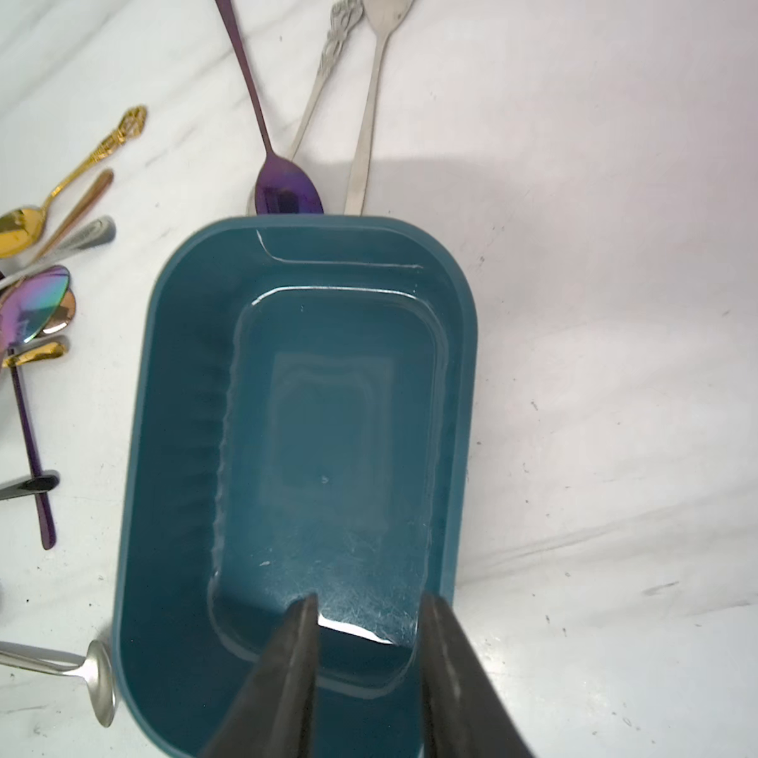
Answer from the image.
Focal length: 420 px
Tell me the sideways offset of the silver spoon near (95, 669) relative to the end effector. Reply in plain English.
Measured left/right from the fingertips, the silver spoon near (95, 669) sits 191 mm left.
Left/right offset of the dark shiny spoon near (284, 193) with respect to the end effector? Reply in plain English.
The left/right displacement of the dark shiny spoon near (284, 193) relative to the tool tip is 50 mm left.
how far do I still have to push forward to be even with the silver spoon near (95, 669)
Reply in plain English.
The along-axis distance from the fingertips to the silver spoon near (95, 669) works out to 117 mm.
how far forward along the approach axis is the dark shiny spoon near (284, 193) relative to the finger tips
Reply in plain English.
For the fingertips to be even with the dark shiny spoon near (284, 193), the arm must advance 208 mm.
